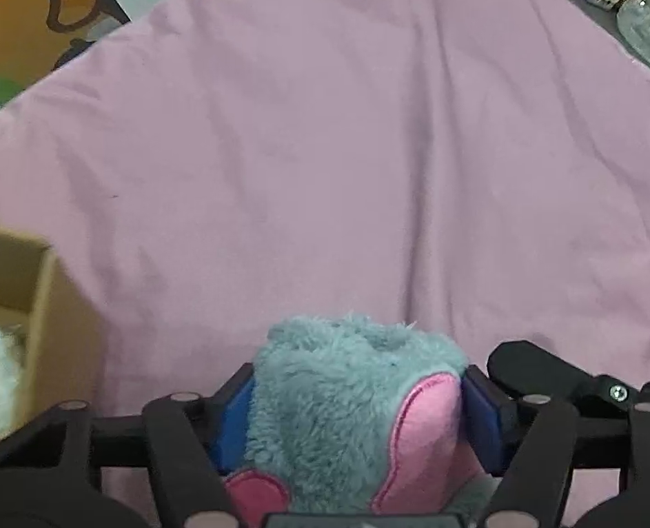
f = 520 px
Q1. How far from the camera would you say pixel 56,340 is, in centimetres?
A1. About 14.5 cm.

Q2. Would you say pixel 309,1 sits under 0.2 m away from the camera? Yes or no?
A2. No.

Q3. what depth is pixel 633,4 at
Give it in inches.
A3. About 18.4 in.

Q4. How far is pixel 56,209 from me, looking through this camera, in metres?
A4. About 0.224 m.

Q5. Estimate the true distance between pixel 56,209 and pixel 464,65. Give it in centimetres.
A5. About 26.3 cm.

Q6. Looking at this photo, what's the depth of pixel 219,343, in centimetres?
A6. About 22.4 cm.

